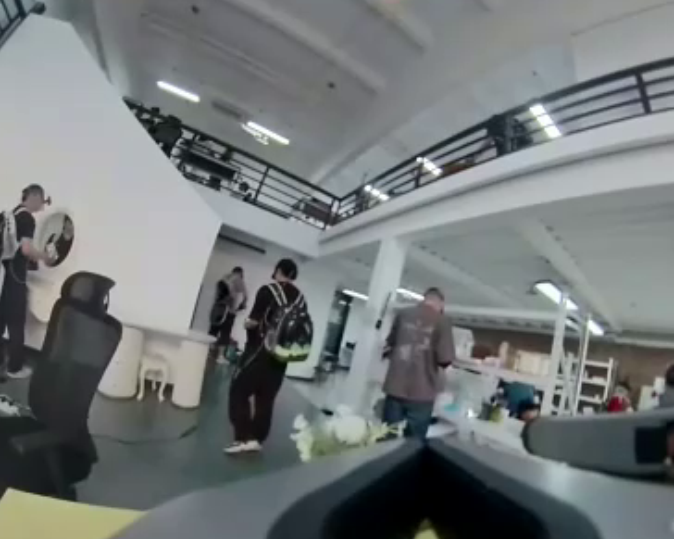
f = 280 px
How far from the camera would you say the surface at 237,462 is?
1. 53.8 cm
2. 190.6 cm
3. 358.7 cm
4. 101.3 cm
2
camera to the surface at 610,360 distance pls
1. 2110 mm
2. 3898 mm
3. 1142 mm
2
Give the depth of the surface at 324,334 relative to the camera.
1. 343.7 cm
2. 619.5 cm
2
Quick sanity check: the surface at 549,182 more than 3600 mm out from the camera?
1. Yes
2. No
2
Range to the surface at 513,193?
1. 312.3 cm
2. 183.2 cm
2
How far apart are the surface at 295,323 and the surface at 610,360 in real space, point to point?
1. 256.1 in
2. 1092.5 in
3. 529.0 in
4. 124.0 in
1
